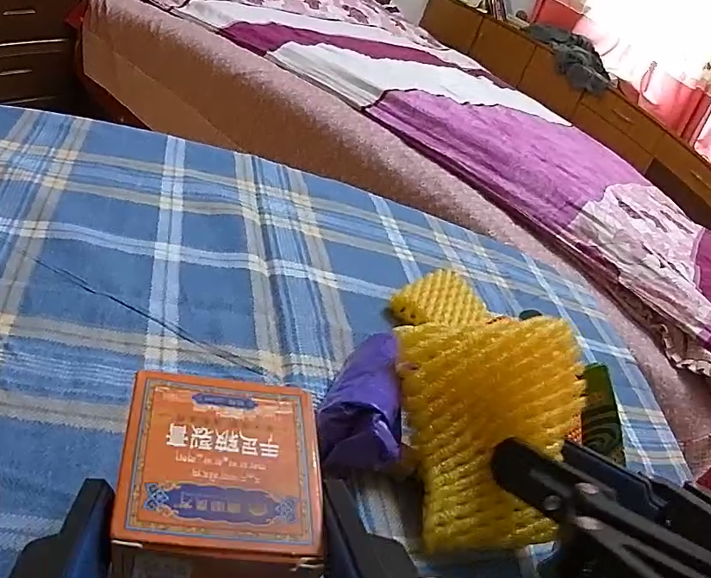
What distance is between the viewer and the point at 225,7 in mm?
1288

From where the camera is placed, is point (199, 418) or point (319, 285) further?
point (319, 285)

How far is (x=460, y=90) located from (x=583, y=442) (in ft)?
4.649

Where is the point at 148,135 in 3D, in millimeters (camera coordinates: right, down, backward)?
(-137, -110, -338)

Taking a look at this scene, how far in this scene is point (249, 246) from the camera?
0.916 ft

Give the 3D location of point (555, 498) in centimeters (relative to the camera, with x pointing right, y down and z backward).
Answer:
(7.0, 6.5, -15.8)

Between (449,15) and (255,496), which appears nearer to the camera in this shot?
(255,496)

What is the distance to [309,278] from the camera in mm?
281

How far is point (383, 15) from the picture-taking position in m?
2.156

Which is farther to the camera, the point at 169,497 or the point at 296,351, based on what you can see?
the point at 296,351

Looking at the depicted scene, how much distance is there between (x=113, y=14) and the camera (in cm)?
122.1

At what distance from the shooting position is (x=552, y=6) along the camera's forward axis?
2965 millimetres

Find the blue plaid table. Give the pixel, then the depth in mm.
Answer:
(21, 303), 183 mm

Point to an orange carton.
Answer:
(217,476)

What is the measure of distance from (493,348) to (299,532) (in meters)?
0.128

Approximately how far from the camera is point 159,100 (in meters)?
1.187

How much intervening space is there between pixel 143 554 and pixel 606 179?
1.518 m

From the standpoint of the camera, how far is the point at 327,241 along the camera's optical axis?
12.62 inches
